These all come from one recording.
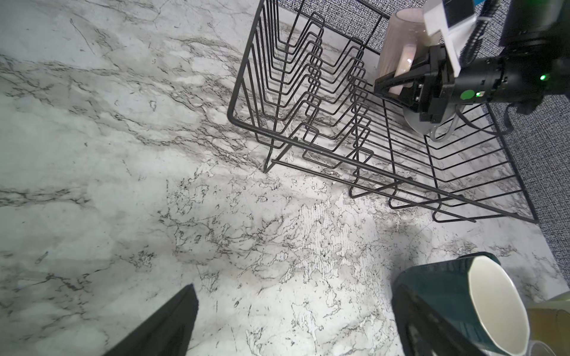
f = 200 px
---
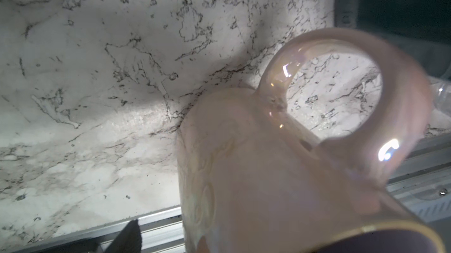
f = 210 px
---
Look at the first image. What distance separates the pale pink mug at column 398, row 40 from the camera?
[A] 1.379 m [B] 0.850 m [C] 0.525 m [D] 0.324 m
[D] 0.324 m

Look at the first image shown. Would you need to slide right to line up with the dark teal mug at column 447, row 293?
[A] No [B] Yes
[B] Yes

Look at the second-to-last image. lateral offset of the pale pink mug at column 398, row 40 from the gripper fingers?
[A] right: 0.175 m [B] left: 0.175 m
[A] right: 0.175 m

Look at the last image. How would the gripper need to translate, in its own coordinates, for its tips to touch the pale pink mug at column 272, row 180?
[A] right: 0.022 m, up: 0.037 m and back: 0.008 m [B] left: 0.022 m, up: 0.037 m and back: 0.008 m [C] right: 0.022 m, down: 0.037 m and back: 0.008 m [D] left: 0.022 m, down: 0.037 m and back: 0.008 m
[A] right: 0.022 m, up: 0.037 m and back: 0.008 m

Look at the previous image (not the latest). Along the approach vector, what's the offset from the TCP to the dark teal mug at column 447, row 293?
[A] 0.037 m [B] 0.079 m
[B] 0.079 m

